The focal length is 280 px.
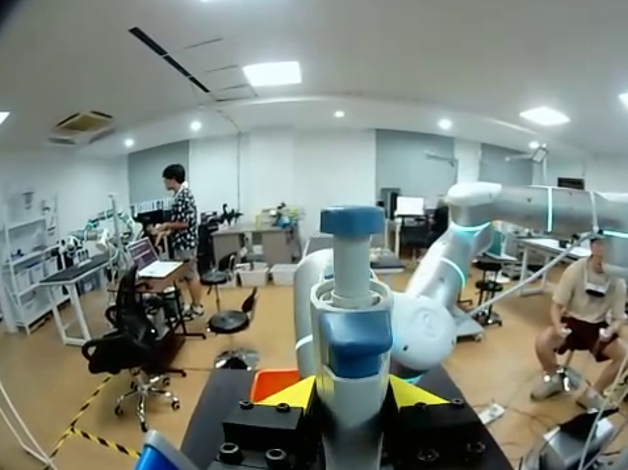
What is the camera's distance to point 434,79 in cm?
272.4

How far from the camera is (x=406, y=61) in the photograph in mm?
2377

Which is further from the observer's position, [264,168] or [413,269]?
[264,168]

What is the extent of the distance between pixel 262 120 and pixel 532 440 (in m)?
5.147

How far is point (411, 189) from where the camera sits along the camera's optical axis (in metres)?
5.321

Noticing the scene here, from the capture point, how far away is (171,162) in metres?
5.225

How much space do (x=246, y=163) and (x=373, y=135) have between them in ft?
8.264

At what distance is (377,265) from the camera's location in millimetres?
1838

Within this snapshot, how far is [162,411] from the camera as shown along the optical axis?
4.470 ft

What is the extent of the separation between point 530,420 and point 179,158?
650.1 cm

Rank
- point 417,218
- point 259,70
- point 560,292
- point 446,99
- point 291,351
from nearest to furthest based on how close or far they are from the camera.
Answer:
point 560,292
point 291,351
point 259,70
point 446,99
point 417,218

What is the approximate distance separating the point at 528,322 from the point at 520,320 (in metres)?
0.097

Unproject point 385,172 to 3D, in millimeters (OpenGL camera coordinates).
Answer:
(1368, 1249, -5263)

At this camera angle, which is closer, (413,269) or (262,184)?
(413,269)

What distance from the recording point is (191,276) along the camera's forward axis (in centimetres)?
270.9

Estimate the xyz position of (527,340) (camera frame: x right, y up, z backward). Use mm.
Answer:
(1982, -934, -1901)

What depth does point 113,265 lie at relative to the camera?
226.1 cm

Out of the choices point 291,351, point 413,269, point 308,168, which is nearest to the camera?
point 291,351

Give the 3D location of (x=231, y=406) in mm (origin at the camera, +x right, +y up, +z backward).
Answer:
(-219, -415, -580)

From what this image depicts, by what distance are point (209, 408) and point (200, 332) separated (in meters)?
2.128

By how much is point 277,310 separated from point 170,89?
2935 mm

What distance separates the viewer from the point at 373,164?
522.8 cm

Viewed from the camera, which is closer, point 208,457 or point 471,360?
point 208,457
